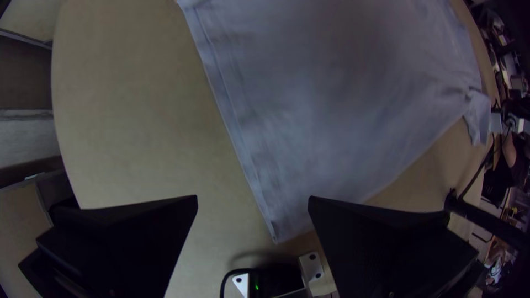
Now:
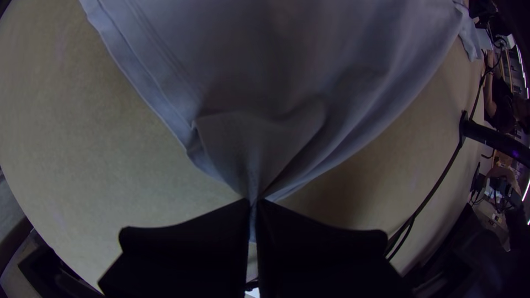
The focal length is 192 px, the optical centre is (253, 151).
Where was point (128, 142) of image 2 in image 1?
[203, 143]
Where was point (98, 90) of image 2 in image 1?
[192, 101]
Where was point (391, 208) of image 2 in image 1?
hidden
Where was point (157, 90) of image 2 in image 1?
[236, 120]
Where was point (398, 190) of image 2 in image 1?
hidden
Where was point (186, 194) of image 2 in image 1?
[228, 189]
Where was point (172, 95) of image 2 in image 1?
[244, 126]
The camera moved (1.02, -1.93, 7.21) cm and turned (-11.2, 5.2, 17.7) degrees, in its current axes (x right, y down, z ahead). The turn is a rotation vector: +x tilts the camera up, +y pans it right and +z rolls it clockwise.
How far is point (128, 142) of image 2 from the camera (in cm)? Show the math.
Same point in image 1: (203, 143)
Lens distortion: too large to triangulate
Depth by eye ≈ 10.5 cm
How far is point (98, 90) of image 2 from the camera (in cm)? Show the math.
Same point in image 1: (192, 101)
Lens distortion: too large to triangulate
Depth by eye ≈ 9.3 cm
